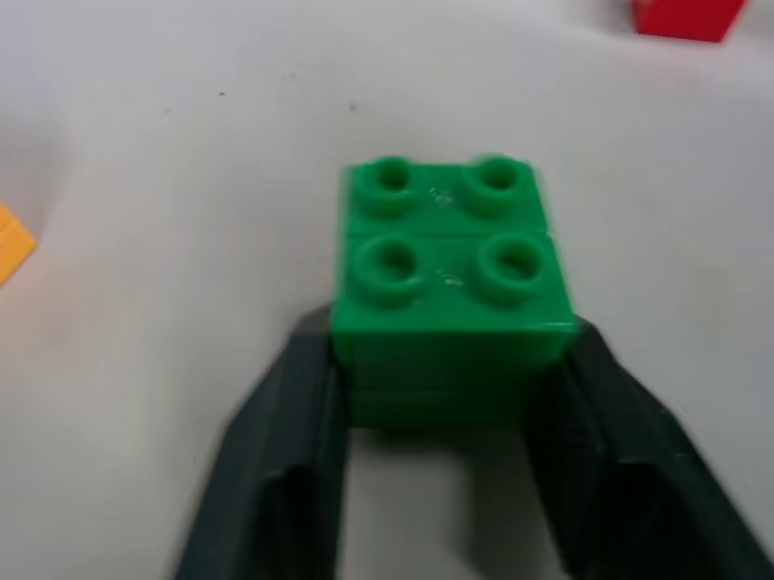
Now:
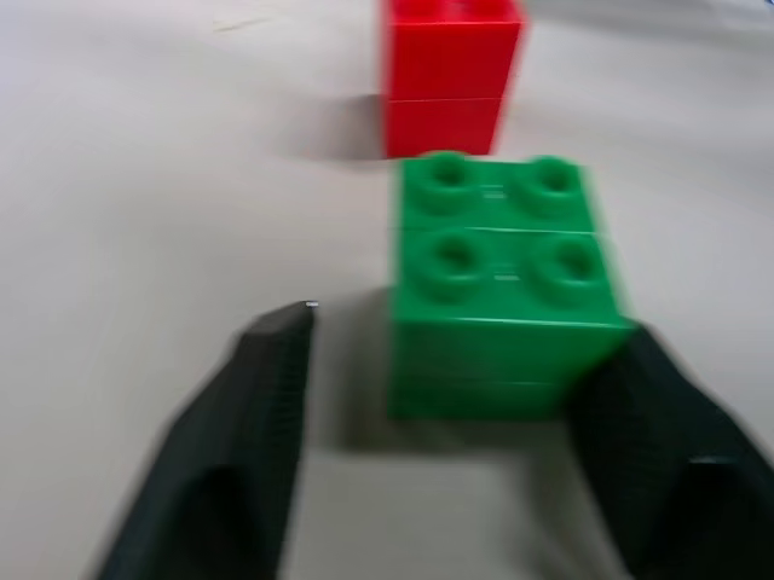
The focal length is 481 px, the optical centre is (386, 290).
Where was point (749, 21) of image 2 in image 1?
out of view
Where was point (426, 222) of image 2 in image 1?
moved
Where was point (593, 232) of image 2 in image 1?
moved
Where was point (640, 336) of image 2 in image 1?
on the gripper
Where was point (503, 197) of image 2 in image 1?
moved
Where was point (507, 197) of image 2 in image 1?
moved
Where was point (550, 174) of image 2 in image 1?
on the gripper
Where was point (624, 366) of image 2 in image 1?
on the gripper
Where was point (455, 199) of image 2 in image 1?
moved
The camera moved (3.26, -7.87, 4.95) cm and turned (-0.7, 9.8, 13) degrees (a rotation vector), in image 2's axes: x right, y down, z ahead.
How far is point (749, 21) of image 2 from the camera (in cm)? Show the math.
In image 1: out of view, so can't triangulate
Estimated depth: about 17.8 cm
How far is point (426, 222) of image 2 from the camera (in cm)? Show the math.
In image 1: it moved, so can't triangulate
Estimated depth: about 7.8 cm
